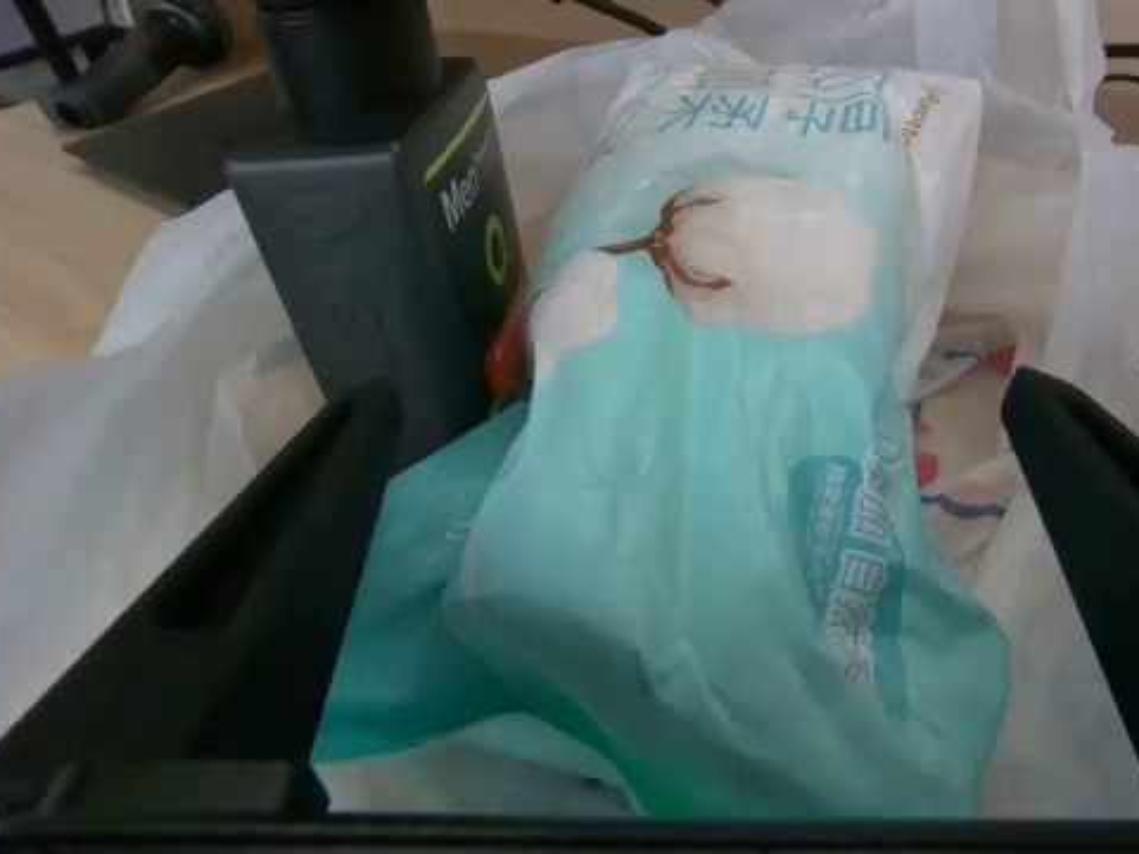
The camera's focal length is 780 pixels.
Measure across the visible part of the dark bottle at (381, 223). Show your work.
Actual size ≈ 5.1 cm
Edge pixels: (259, 248), (508, 198)
Apparent size = √((508 − 259)² + (248 − 198)²) = 254 px
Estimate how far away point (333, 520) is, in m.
0.10
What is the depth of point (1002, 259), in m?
0.19
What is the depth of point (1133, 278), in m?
0.15
